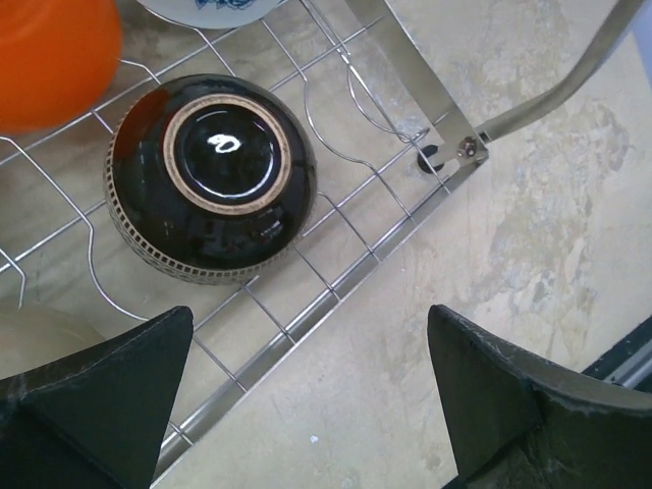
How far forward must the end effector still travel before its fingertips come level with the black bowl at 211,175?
5.3cm
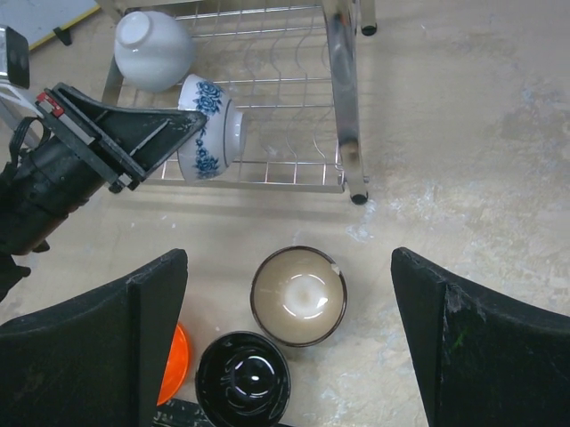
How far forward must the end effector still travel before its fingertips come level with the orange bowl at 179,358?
5.4cm
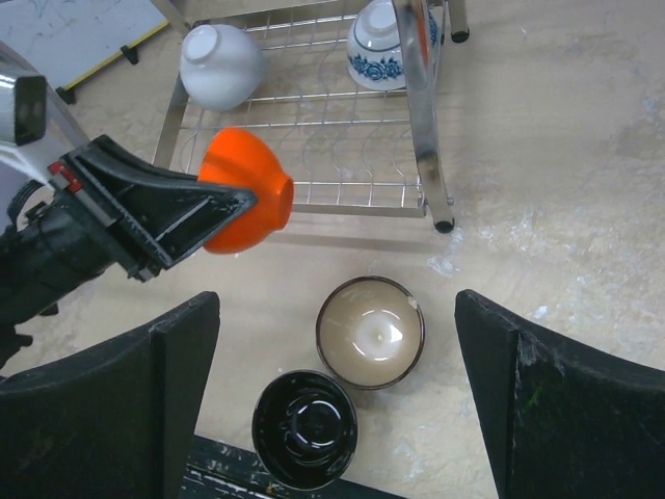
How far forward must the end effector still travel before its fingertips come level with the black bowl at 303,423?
5.4cm
